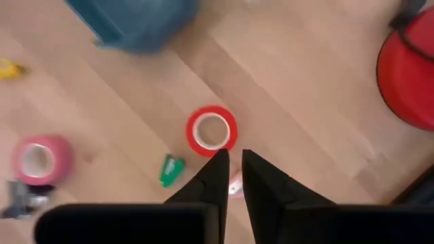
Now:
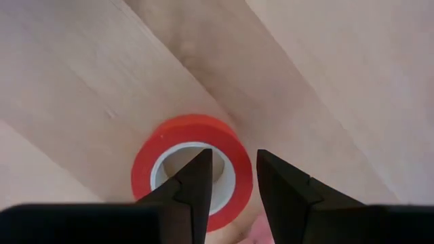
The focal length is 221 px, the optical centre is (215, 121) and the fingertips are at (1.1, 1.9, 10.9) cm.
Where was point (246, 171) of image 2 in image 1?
[236, 133]
